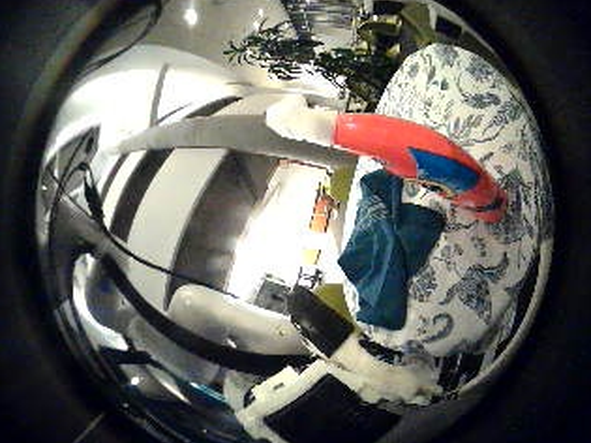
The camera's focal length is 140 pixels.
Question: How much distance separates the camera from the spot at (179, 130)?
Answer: 1.765 metres

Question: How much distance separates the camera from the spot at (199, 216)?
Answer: 1.714 metres

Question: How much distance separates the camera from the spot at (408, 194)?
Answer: 0.290 metres

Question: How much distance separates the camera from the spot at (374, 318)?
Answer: 0.257 metres

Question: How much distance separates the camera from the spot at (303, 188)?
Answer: 6.180 metres

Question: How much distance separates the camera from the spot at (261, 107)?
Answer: 2.652 metres

